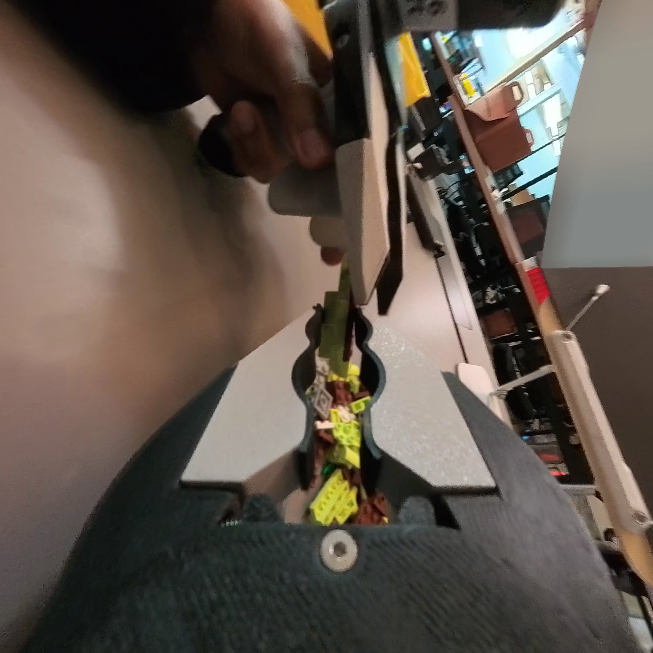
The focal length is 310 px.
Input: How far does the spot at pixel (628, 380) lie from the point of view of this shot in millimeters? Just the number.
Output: 331
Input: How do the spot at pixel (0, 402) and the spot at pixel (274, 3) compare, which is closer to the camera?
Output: spot at pixel (0, 402)
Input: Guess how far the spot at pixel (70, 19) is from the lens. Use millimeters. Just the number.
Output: 161
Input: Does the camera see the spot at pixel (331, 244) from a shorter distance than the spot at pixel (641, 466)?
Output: Yes
